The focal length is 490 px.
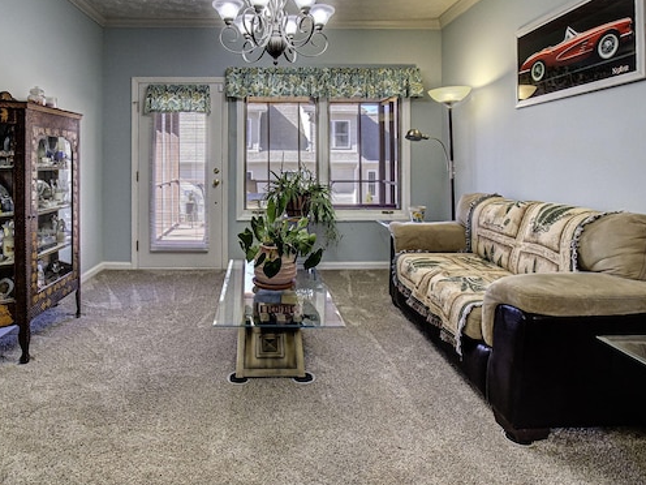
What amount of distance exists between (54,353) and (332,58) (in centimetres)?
401

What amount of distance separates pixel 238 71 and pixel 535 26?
2915 millimetres

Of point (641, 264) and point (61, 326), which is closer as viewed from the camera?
point (641, 264)

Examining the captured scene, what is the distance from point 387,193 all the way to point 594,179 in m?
2.79

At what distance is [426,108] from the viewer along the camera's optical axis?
549cm

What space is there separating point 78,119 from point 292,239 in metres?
1.99

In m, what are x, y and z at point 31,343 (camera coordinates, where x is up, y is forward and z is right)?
(-0.64, 3.00, -1.83)

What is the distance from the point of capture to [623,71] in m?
2.67

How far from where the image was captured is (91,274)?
4.89 metres

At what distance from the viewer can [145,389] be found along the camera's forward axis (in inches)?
94.5

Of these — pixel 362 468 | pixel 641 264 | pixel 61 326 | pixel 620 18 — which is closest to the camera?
pixel 362 468

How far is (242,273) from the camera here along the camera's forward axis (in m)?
3.31

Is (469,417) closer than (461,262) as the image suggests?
Yes

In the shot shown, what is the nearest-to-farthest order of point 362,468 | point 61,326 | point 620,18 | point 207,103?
point 362,468, point 620,18, point 61,326, point 207,103

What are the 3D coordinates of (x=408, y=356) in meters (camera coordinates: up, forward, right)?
(-0.67, 2.93, 0.50)

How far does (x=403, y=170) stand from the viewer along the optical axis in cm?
551

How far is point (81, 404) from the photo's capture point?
2223 millimetres

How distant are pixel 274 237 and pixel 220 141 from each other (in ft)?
9.54

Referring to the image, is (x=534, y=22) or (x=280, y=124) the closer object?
(x=534, y=22)

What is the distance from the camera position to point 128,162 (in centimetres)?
521

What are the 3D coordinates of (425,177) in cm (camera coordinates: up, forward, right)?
(72, 555, 114)

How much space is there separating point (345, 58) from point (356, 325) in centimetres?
316

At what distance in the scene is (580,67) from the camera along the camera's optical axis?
3038mm
